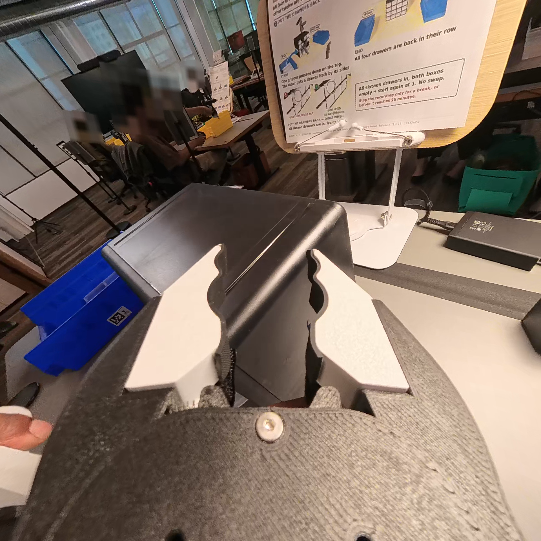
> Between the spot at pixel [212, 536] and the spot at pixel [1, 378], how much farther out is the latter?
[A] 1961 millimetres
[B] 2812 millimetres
[A] 1961 millimetres
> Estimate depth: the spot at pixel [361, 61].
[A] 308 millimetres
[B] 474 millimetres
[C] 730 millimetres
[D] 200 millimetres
[A] 308 millimetres
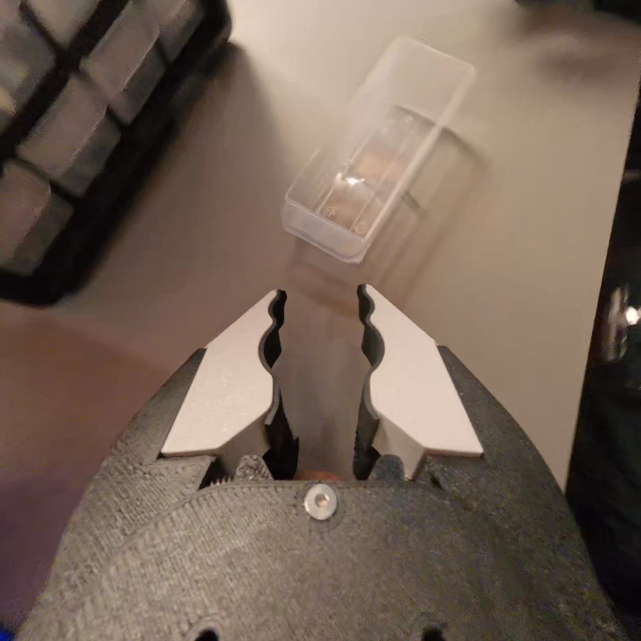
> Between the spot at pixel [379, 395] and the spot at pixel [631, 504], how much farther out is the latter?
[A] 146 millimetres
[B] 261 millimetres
[A] 146 millimetres
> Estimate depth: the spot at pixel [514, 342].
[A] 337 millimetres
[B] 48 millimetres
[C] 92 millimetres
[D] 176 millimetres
[D] 176 millimetres
